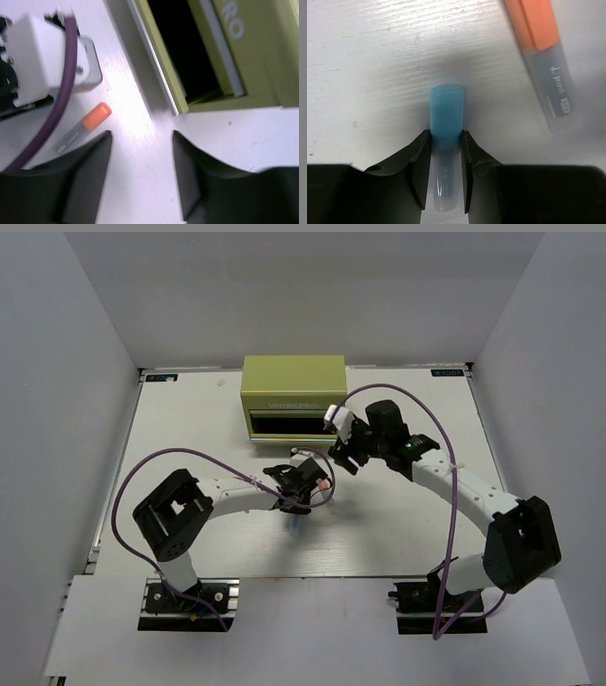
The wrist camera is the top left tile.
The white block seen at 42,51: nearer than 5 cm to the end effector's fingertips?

no

